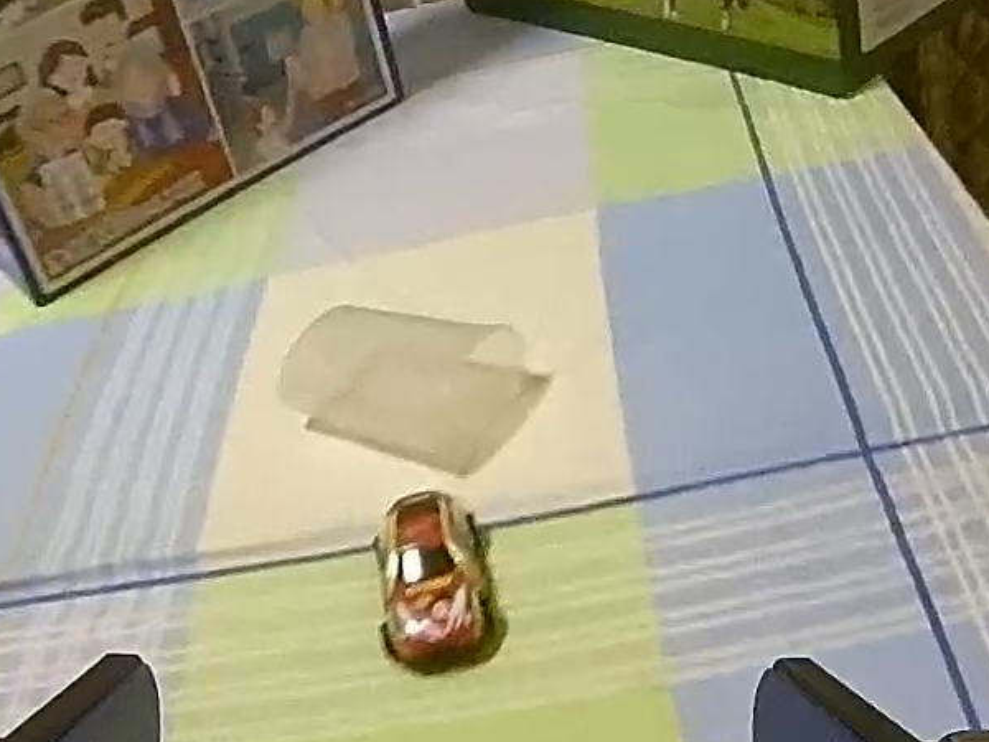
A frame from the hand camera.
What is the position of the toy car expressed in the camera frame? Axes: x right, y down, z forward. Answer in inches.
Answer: (-0.4, 2.0, 14.2)
